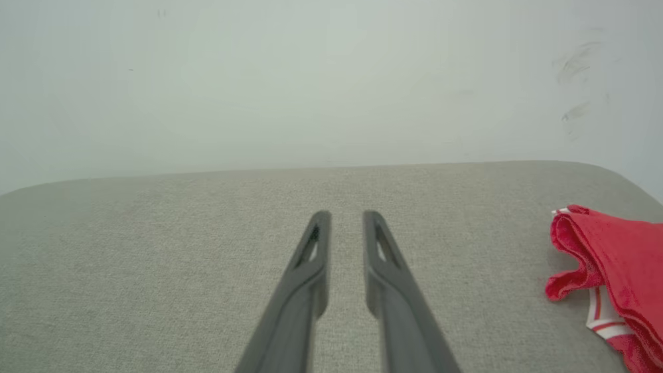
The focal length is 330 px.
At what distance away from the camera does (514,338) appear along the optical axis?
0.233 meters

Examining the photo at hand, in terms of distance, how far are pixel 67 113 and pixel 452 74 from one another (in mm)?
843

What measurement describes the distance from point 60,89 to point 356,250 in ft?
2.606

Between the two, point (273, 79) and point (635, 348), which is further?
point (273, 79)

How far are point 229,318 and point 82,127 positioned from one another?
2.414 feet

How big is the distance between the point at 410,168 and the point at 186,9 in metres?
0.500

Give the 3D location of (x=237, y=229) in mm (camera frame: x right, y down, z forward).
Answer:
(-111, 50, 385)

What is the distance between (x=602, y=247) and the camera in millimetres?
239

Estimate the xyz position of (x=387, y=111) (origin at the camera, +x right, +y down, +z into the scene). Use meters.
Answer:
(0.111, -0.148, 0.641)

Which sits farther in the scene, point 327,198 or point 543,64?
point 543,64

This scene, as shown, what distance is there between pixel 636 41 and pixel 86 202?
0.939 meters

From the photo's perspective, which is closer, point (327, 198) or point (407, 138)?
point (327, 198)

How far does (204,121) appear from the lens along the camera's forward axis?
70.8 centimetres

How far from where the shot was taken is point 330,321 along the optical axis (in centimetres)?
26.0

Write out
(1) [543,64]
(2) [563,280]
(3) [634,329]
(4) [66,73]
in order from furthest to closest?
1. (4) [66,73]
2. (1) [543,64]
3. (2) [563,280]
4. (3) [634,329]

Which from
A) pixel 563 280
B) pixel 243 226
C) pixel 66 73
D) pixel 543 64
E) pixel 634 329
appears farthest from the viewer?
pixel 66 73

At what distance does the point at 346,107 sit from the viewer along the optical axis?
64.9 centimetres

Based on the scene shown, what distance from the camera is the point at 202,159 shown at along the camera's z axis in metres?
0.753

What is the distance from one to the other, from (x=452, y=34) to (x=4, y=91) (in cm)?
99.0

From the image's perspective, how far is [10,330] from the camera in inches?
11.36

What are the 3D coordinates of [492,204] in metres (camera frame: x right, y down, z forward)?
(0.196, 0.021, 0.384)

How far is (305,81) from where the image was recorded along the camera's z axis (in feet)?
2.093

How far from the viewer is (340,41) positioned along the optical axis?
1.956ft
